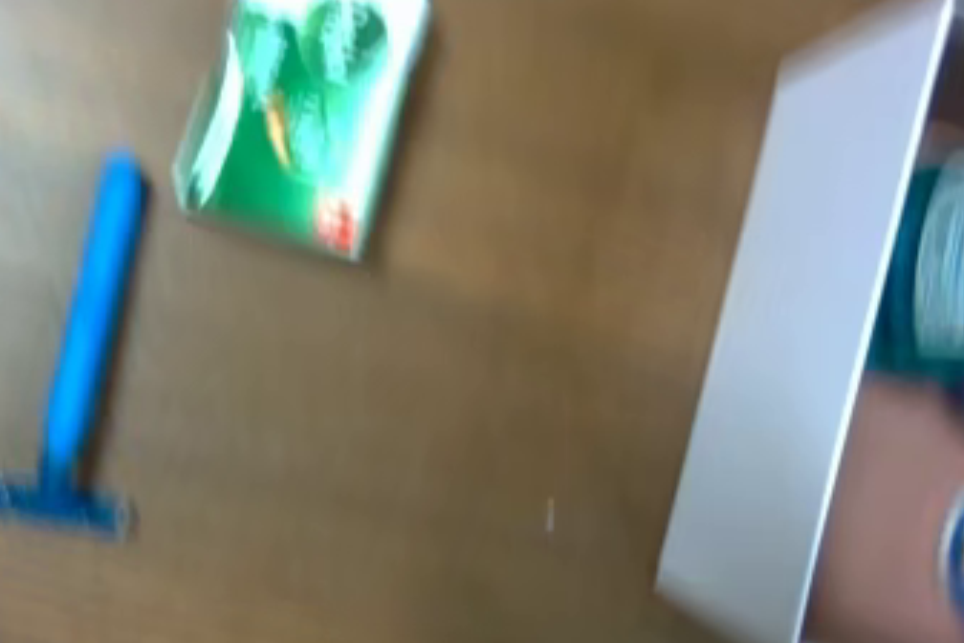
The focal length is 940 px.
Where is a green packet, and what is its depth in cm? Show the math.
Pixel: (282, 156)
Edge pixels: (221, 56), (398, 105)
Span in pixels = √((398 − 221)² + (105 − 56)²) = 184 px
Physical span ≈ 5.3 cm
Distance = focal length × physical span / span in pixels = 940 × 5.3 / 184 = 27.1 cm
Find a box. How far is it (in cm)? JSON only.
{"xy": [767, 549], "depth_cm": 26.4}
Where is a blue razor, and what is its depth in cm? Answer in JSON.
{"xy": [38, 498], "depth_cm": 28.3}
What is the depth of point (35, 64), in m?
0.287
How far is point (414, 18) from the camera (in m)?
0.285
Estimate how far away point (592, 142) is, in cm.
32.6
